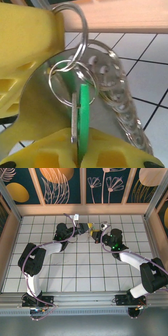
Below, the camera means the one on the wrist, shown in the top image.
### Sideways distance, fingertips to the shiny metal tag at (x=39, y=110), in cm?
Left by 1.7 cm

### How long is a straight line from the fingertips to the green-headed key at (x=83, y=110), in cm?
~3.5 cm

